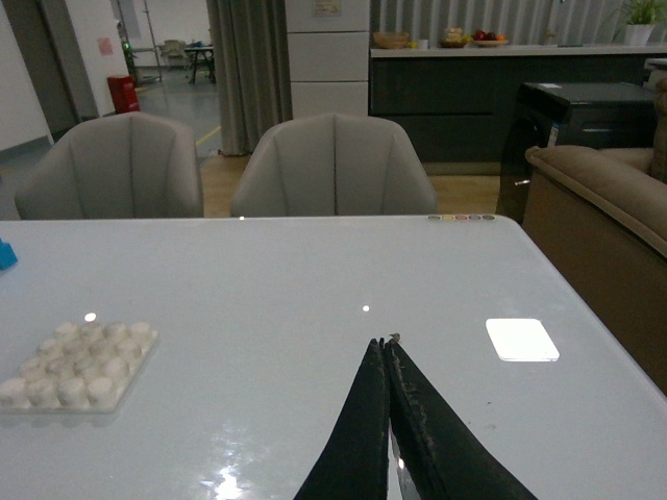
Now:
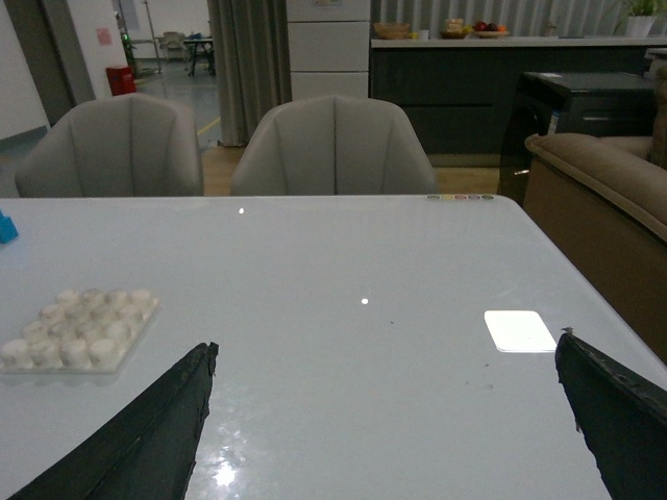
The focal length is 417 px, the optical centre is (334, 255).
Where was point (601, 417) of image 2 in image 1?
on the gripper
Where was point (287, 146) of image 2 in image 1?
[286, 165]
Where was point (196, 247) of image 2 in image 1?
[195, 273]
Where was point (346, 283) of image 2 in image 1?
[346, 313]
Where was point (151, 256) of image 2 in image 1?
[150, 283]
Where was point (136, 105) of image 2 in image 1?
[136, 125]
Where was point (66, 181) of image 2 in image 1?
[66, 200]
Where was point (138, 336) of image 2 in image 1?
[136, 372]
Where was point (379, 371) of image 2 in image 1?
hidden
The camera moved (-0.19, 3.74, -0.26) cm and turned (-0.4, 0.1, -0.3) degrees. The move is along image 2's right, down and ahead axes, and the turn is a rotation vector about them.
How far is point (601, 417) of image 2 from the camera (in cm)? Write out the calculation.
In image 1: it moves with the camera, so can't triangulate
Depth by eye ~ 8.4 cm
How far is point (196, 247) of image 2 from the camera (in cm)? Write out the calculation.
In image 1: (195, 273)
Lens distortion: small
Corrected for the turn = (195, 273) rotated by (0.4, -0.1, 0.3) degrees = (194, 269)
Shift in y = 269 - 247 = 22 px
Pixels from centre = 269 - 255 = 14 px
Depth = (focal length * move down - pixels from centre * move ahead) / shift = (417 * 3.74 - 14 * (-0.26)) / 22 = (1559.58 - (-3.64)) / 22 = 1563.22 / 22 = 71.1 cm
